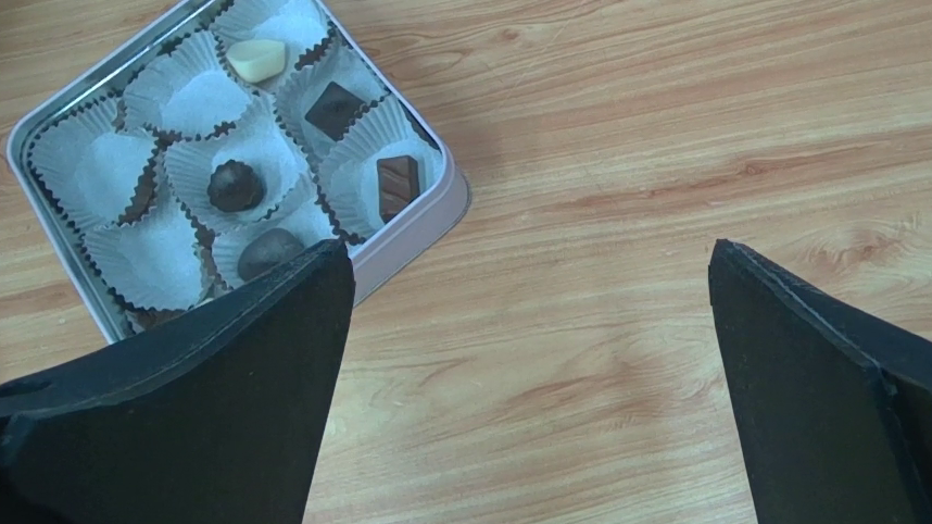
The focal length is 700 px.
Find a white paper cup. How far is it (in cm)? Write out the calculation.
Location: (106, 167)
Edge pixels: (52, 194), (148, 133)
Apparent size = sqrt((148 - 52)^2 + (194 - 133)^2) = 114 px
Actual size: about 6.0 cm
Distance from the camera = focal length * actual size / apparent size = 700 * 6.0 / 114 = 36.8 cm
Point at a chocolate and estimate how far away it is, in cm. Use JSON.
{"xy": [335, 107], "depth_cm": 39.2}
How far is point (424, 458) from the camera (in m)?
0.352
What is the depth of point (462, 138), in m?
0.403
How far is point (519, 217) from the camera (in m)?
0.385
